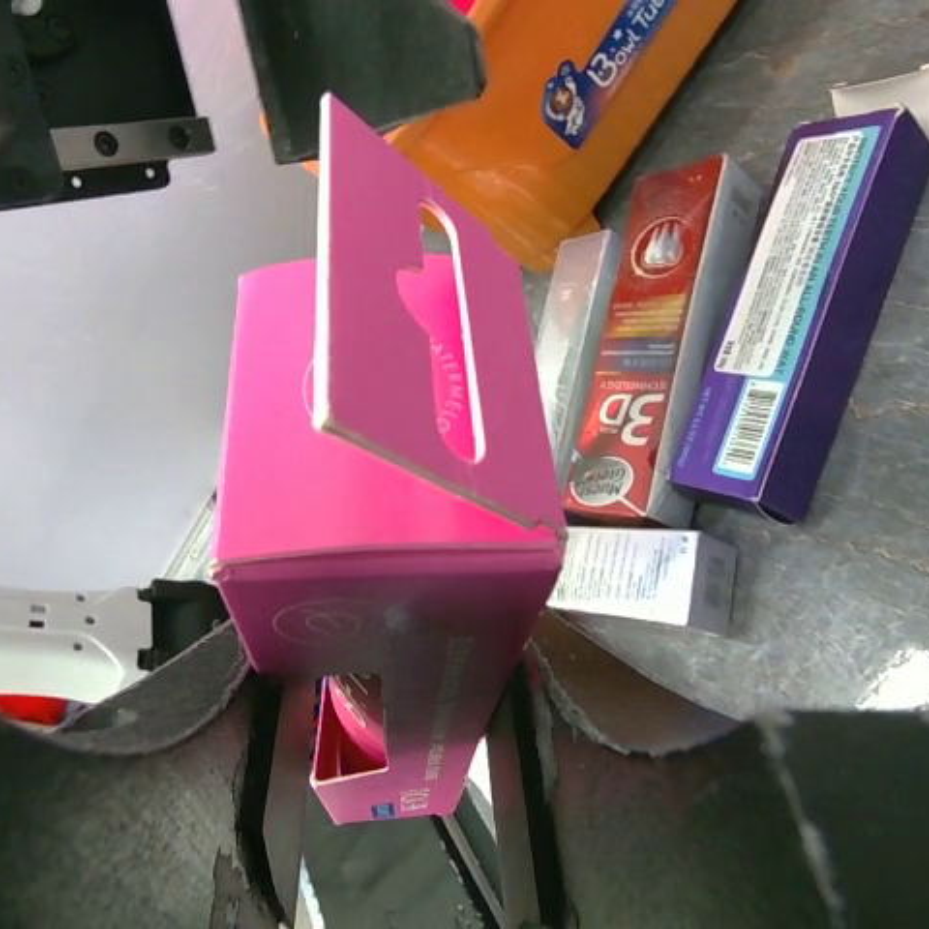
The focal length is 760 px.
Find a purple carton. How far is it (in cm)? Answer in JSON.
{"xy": [854, 169], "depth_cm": 33.3}
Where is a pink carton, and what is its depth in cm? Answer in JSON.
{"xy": [389, 521], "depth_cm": 7.0}
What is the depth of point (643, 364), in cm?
38.9
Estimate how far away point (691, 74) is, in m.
0.479
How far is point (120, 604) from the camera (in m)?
0.476
